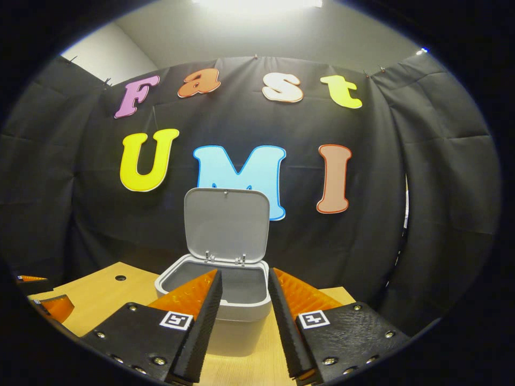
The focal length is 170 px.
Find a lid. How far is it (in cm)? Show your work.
Location: (225, 212)
Opposite edges: (184, 223), (268, 227)
Size in the image = sqrt((268 - 184)**2 + (227 - 223)**2) = 84 px
Real size ~ 18.2 cm
Distance from the camera = focal length * real size / size in the image = 170 * 18.2 / 84 = 36.8 cm
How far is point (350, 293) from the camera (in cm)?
58.2
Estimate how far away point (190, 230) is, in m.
0.364
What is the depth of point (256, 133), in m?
0.580
